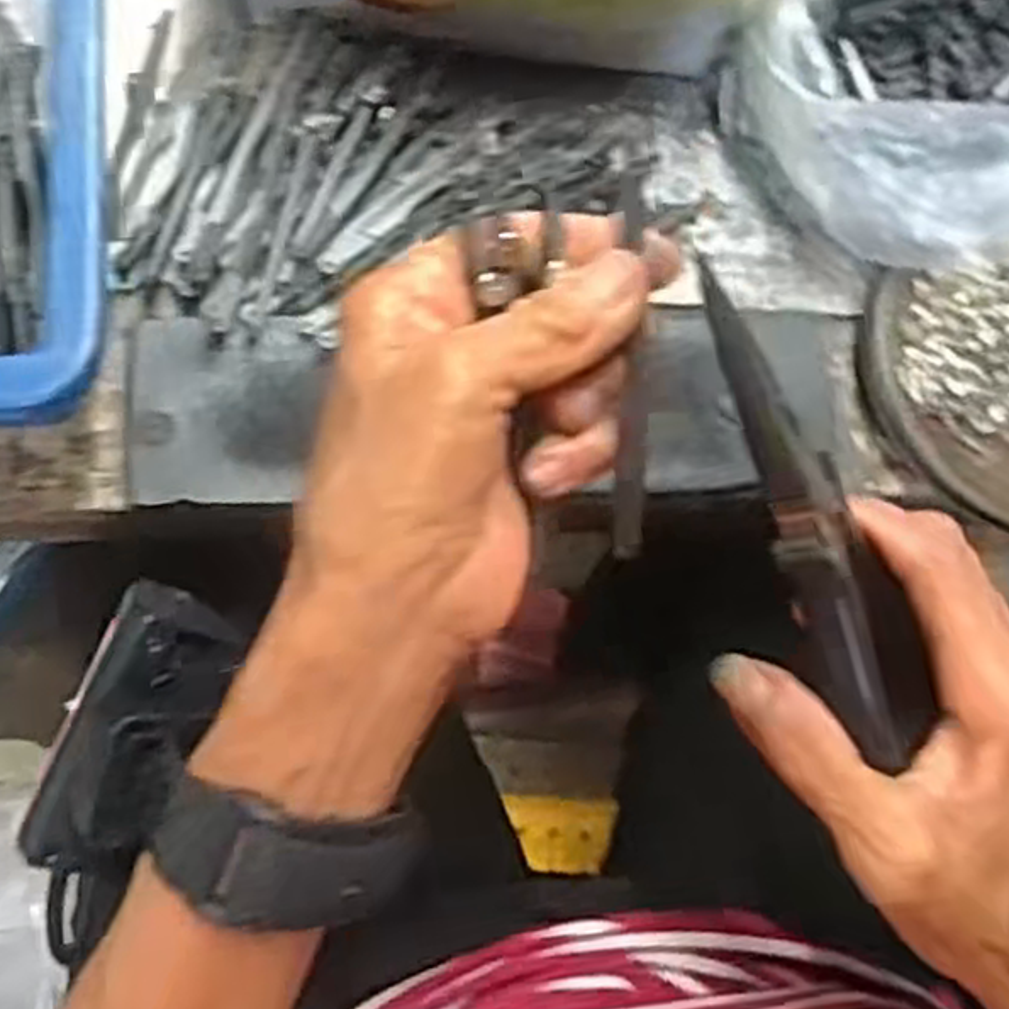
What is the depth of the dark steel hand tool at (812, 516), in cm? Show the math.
Edges: (703, 257), (876, 768)
True size across the view ≈ 12.7 cm
Size in pixels = sqrt((876 - 703)^2 + (768 - 257)^2) = 539 px
Focal length ≈ 1180 px
Depth = focal length * true size / size in pixels = 1180 * 12.7 / 539 = 27.8 cm
